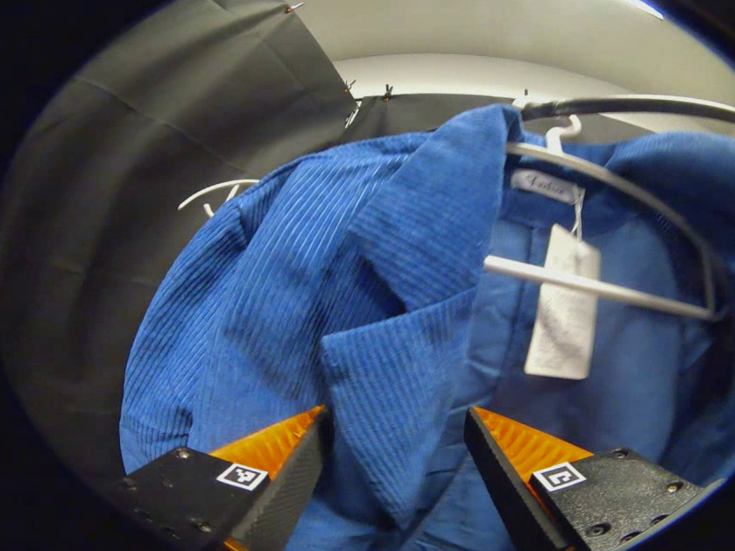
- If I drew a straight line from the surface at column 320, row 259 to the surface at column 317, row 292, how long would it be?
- ~1.7 cm
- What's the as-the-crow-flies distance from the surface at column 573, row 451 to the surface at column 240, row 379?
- ~15.1 cm
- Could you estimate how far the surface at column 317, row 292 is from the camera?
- ~12.8 cm
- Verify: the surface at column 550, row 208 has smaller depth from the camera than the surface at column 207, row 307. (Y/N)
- N
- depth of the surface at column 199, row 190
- ~56.4 cm
